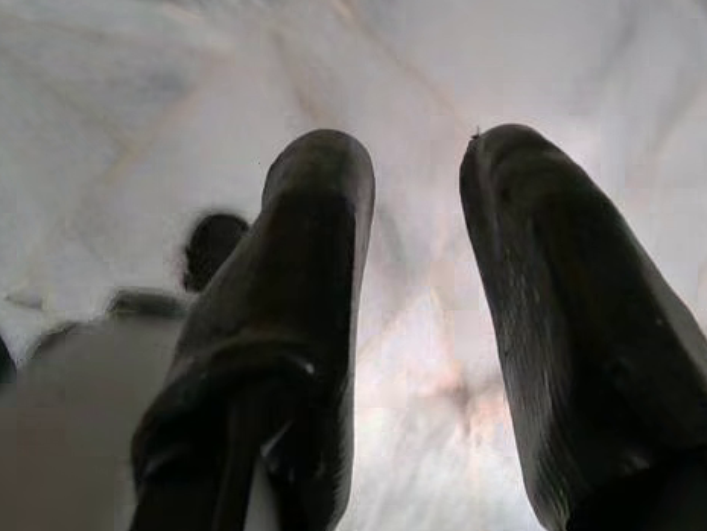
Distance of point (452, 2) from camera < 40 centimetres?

No.

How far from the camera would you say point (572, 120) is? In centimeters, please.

62.2 centimetres.

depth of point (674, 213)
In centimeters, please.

64.9 centimetres.

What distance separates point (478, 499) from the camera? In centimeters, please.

67.5 centimetres.

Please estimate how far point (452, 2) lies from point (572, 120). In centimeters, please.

17.4 centimetres.

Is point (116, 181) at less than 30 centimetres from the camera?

No.

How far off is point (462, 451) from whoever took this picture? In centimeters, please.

66.4 centimetres.

